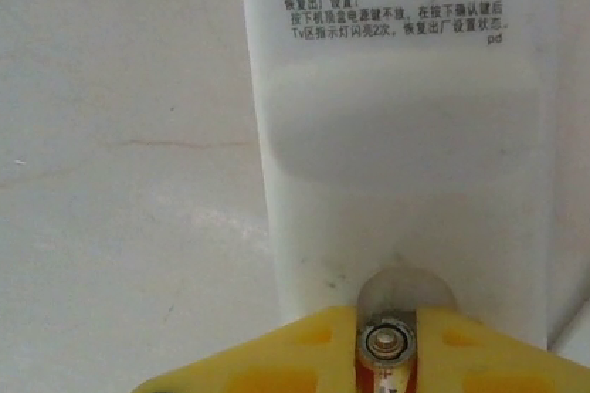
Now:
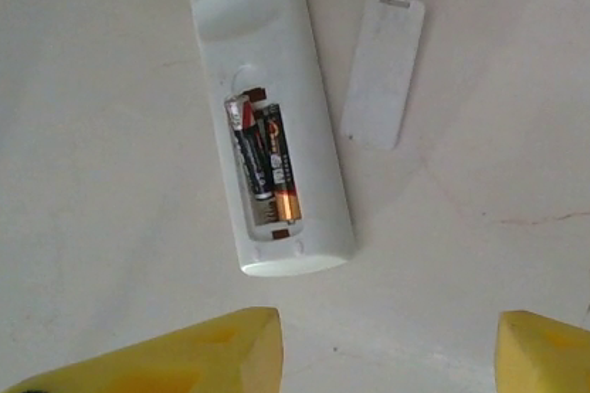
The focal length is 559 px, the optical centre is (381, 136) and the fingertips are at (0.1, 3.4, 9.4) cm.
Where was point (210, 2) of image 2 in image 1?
[320, 78]
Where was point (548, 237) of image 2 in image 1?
out of view
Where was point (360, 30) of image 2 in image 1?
out of view
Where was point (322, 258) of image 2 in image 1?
out of view
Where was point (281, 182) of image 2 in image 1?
out of view
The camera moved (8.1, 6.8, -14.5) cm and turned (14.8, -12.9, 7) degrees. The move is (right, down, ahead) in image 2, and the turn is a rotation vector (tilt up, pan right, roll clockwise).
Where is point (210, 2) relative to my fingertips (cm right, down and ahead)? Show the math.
Same point in image 1: (320, 78)
Lens distortion: small
Without the rotation = (320, 78) rotated by (-14.8, 12.9, -7) degrees = (449, 224)
Shift in x = 449 - 210 = 239 px
Pixels from centre = 449 - 381 = 68 px
Depth = (focal length * move right - pixels from centre * move ahead) / shift = (559 * 8.1 - 68 * (-14.5)) / 239 = (4527.9 - (-986)) / 239 = 5513.9 / 239 = 23.1 cm
Right of the camera = (x - centre x) * depth / focal length = (210 - 381) * 23.1 / 559 = -7.1 cm
Down from the camera = (y - centre y) * depth / focal length = (2 - 136) * 23.1 / 559 = -5.5 cm
Offset = (right, down, depth) - fingertips = (-7.1, -5.5, 23.1) - (0.1, 3.4, 9.4) = (-7.2, -8.9, 13.7) cm
Would the fingertips close on that exact spot? no
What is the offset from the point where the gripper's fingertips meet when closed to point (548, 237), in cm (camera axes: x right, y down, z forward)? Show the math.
Same point in image 1: out of view, so can't triangulate
Depth by eye ~ 20.8 cm
Right of the camera = (x - centre x) * depth / focal length = (548 - 381) * 20.8 / 559 = 6.2 cm
Down from the camera = (y - centre y) * depth / focal length = (237 - 136) * 20.8 / 559 = 3.8 cm
Offset = (right, down, depth) - fingertips = (6.2, 3.8, 20.8) - (0.1, 3.4, 9.4) = (6.1, 0.4, 11.4) cm
Would the fingertips close on that exact spot? no
